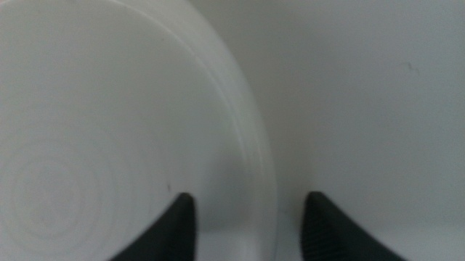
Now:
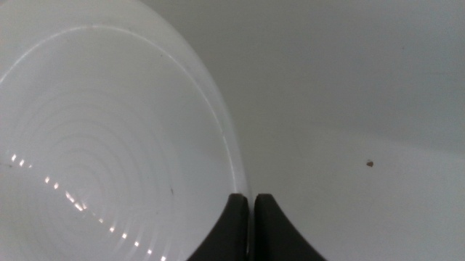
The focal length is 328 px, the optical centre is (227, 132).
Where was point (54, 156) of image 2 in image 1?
out of view
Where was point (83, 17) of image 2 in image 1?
out of view
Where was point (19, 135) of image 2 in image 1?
out of view
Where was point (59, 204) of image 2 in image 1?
out of view
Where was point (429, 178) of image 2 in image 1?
out of view
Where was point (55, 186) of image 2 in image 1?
out of view
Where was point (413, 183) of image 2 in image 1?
out of view
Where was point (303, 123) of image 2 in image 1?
out of view
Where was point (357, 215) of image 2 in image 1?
out of view
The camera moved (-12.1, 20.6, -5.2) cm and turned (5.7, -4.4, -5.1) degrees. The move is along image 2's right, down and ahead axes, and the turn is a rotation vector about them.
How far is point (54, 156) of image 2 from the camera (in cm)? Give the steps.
In image 1: out of view, so can't triangulate
Depth ≈ 15.8 cm
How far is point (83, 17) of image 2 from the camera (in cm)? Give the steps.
In image 1: out of view, so can't triangulate
Depth ≈ 15.9 cm
